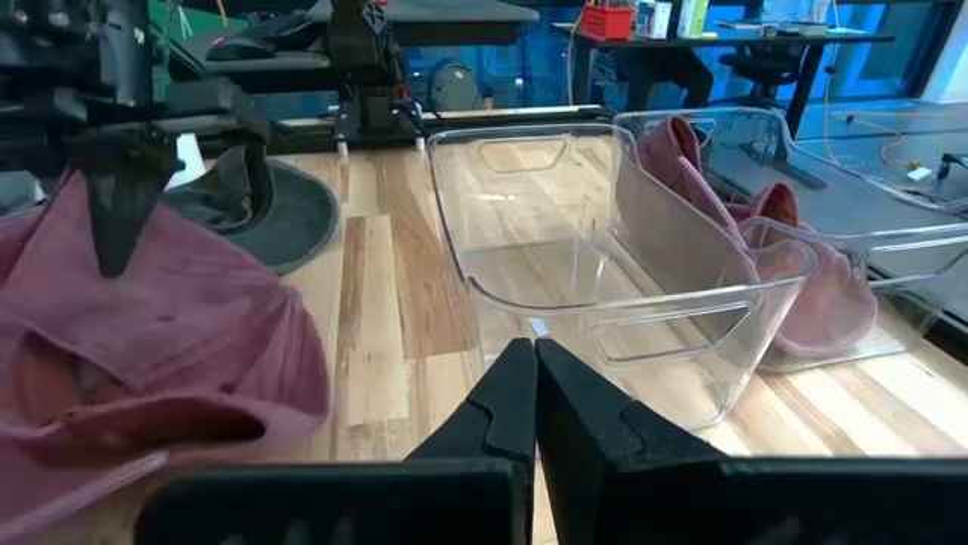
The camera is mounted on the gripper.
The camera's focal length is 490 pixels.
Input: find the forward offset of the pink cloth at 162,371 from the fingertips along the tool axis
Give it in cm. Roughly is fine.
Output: 14 centimeters
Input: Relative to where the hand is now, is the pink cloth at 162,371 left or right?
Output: left
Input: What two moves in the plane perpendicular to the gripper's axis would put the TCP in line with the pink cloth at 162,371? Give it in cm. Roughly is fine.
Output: left: 19 centimeters, down: 9 centimeters
